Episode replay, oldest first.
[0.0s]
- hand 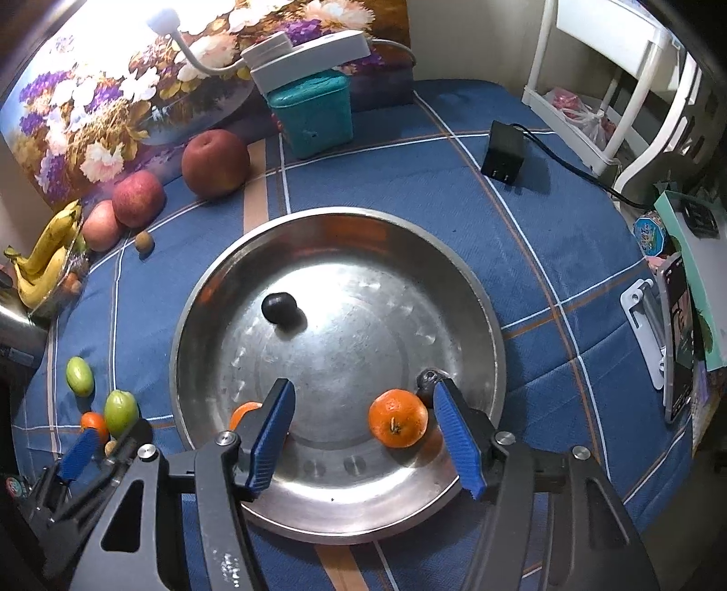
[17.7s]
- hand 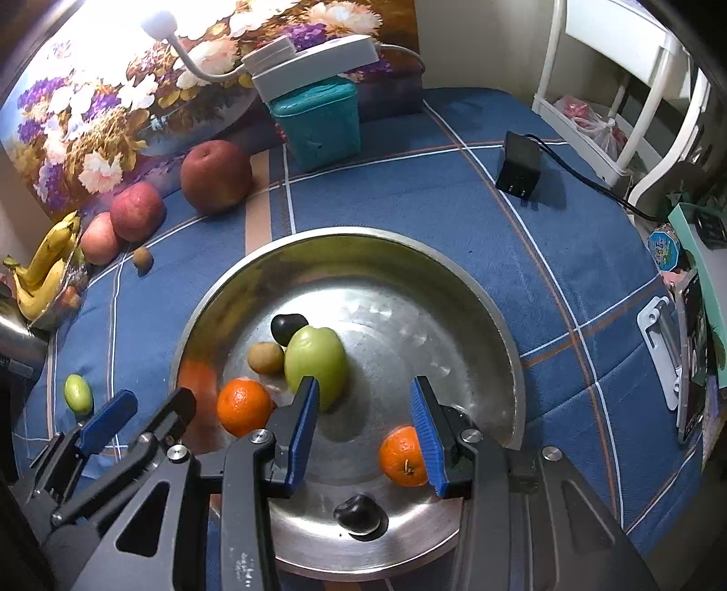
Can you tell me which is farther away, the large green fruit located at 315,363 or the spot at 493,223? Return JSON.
{"result": "spot at 493,223"}
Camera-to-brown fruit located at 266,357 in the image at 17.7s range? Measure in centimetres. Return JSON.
{"result_cm": 17.3}
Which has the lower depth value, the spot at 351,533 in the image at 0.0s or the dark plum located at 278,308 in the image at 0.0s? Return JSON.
{"result": "spot at 351,533 in the image at 0.0s"}
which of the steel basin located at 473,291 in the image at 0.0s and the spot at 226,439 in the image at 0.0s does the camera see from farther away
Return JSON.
{"result": "steel basin located at 473,291 in the image at 0.0s"}
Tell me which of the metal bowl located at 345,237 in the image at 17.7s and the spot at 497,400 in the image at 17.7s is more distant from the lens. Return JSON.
{"result": "metal bowl located at 345,237 in the image at 17.7s"}
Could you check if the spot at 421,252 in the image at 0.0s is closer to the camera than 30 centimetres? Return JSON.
{"result": true}
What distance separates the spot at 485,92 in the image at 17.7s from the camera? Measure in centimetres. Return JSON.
{"result_cm": 31.2}
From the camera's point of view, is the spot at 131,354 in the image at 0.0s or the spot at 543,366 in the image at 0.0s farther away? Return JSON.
{"result": "spot at 131,354 in the image at 0.0s"}
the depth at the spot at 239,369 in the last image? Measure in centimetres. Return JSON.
{"result_cm": 19.1}
